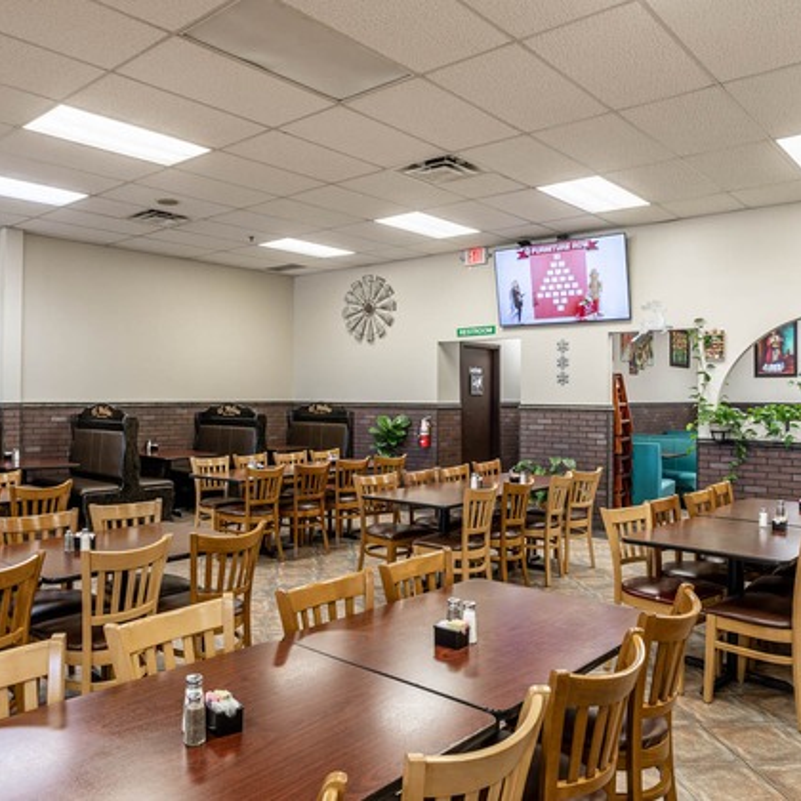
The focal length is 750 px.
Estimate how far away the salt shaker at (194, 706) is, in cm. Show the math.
Edges: (192, 673), (194, 747)
True span ≈ 17.1 cm
Span in the image = √((194 - 192)² + (747 - 673)²) = 74 px
Depth = focal length × true span / span in the image = 750 × 17.1 / 74 = 173.3 cm
